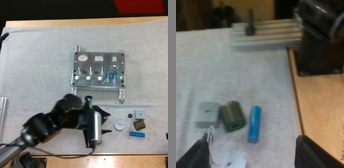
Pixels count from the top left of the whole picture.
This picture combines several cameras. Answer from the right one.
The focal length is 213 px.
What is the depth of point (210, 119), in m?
0.357
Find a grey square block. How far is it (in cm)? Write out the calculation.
Pixel: (208, 114)
Edges: (205, 127), (209, 101)
Span in pixels = sqrt((209 - 205)**2 + (127 - 101)**2) = 26 px
Physical span ~ 4.5 cm
Distance = focal length * physical span / span in pixels = 213 * 4.5 / 26 = 36.9 cm
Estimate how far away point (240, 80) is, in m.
0.434
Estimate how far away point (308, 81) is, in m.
0.414
